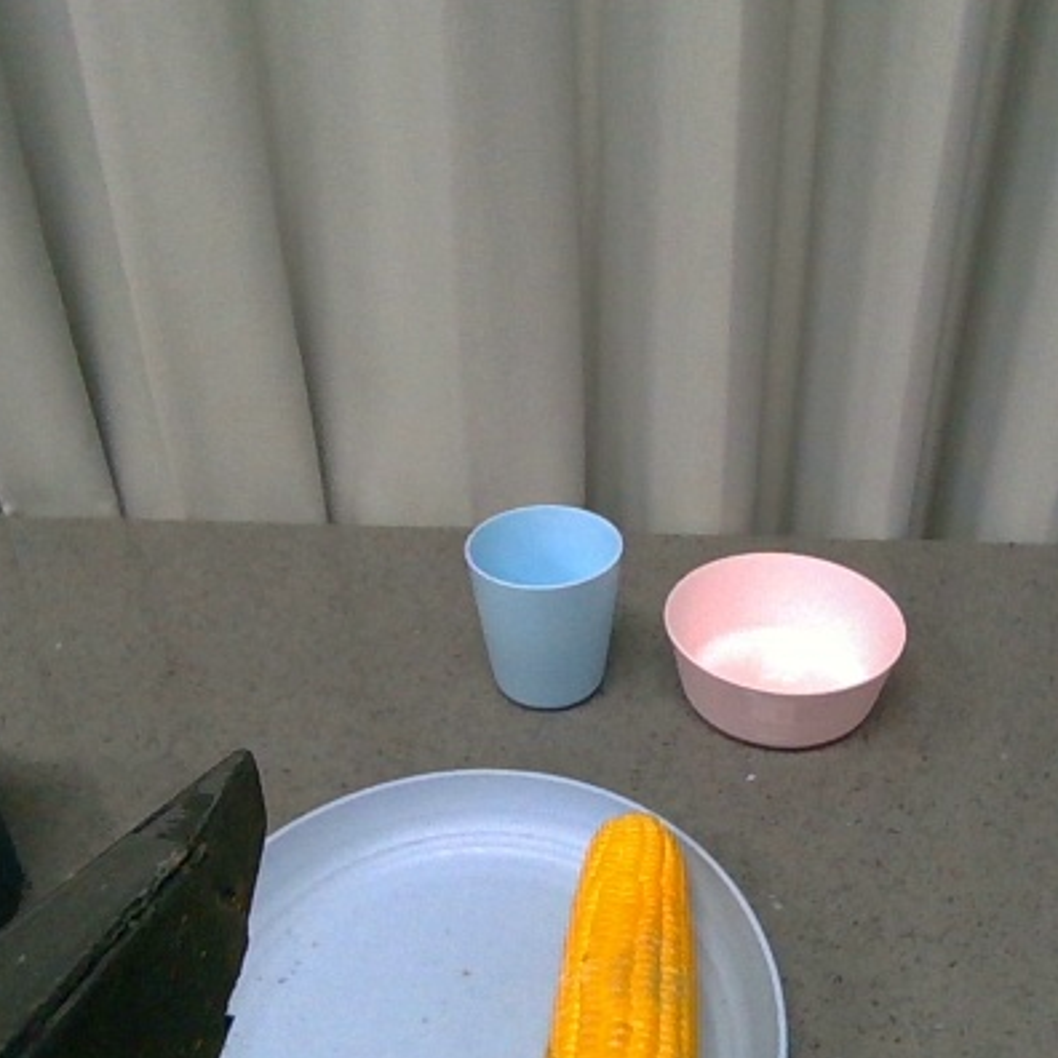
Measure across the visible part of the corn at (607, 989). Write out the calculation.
Physical span: about 4.6 cm
Endpoints: (559, 989), (695, 989)
Apparent span = 695 - 559 = 136 px
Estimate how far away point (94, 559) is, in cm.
68.7
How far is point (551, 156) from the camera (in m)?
0.596
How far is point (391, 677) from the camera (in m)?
0.577
